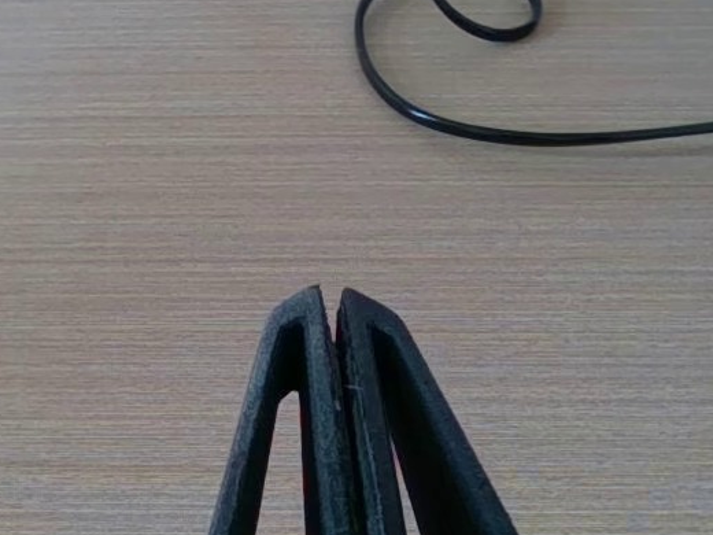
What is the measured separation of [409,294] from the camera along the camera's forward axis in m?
0.27

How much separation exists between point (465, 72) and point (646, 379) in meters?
0.15

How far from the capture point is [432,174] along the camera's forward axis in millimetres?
310

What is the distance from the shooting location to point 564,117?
1.109 ft

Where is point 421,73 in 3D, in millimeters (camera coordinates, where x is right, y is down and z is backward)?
(24, -74, -354)

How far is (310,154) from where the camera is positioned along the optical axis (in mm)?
316

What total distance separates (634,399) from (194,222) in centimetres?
14.3

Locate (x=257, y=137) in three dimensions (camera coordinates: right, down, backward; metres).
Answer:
(-0.036, -0.046, -0.321)

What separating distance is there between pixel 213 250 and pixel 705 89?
0.20 metres

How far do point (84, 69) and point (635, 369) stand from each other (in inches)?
9.15

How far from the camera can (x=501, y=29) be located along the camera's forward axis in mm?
370

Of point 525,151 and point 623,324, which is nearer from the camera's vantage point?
point 623,324

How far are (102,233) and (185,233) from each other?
0.089 feet

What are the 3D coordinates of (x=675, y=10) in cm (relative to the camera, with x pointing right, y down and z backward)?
(13.0, -10.5, -39.5)

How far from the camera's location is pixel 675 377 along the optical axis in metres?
0.25

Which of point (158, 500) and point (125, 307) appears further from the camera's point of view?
point (125, 307)

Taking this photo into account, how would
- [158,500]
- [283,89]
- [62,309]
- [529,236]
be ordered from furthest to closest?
[283,89], [529,236], [62,309], [158,500]

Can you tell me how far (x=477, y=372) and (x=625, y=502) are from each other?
0.05 meters

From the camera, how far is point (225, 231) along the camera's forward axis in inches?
11.25

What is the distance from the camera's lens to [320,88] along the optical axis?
343 millimetres

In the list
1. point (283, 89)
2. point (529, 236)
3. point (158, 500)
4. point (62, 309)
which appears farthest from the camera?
point (283, 89)

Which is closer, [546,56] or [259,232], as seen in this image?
[259,232]

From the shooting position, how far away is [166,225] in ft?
0.94
